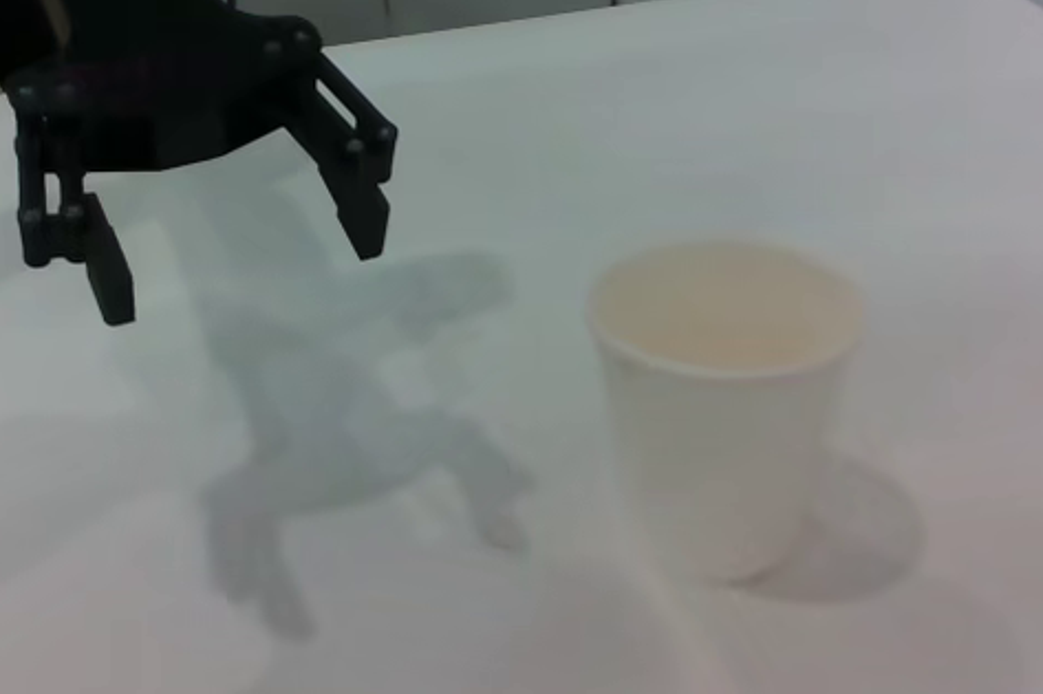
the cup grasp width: 62 mm
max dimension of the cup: 96 mm
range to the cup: 397 mm
